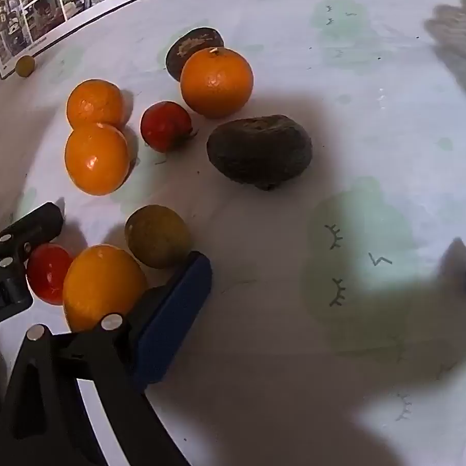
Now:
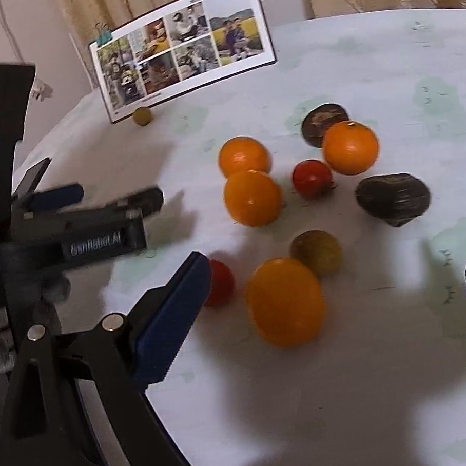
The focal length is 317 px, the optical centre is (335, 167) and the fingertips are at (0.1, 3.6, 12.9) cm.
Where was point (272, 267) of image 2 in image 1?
[89, 261]
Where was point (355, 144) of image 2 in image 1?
[217, 78]
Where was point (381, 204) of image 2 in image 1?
[238, 161]
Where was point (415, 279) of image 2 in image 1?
[291, 268]
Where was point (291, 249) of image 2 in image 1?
[125, 231]
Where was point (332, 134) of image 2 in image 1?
[190, 66]
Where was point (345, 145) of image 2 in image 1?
[205, 80]
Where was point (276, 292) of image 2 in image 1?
[85, 297]
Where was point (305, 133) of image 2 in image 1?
[169, 66]
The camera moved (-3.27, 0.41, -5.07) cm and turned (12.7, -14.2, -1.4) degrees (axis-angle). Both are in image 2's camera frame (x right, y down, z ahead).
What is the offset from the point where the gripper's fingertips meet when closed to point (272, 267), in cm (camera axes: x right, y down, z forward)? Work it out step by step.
Same point in image 1: (89, 261)
Lens distortion: too large to triangulate
Depth by eye ≈ 14.0 cm
Right of the camera ≈ -2.9 cm
Down from the camera ≈ 4.7 cm
From the fingertips = (right, down, depth) − fingertips = (-2.9, 4.7, 14.0) − (0.1, 3.6, 12.9) = (-3.0, 1.1, 1.1) cm
Between the fingers? maybe
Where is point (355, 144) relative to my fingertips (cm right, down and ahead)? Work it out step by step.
Same point in image 1: (217, 78)
Lens distortion: too large to triangulate
Depth by eye ≈ 20.9 cm
Right of the camera = (x − centre x) × depth ÷ focal length = (355 − 335) × 20.9 ÷ 317 = 1.3 cm
Down from the camera = (y − centre y) × depth ÷ focal length = (144 − 167) × 20.9 ÷ 317 = -1.5 cm
From the fingertips = (right, down, depth) − fingertips = (1.3, -1.5, 20.9) − (0.1, 3.6, 12.9) = (1.2, -5.1, 8.0) cm
Between the fingers? no
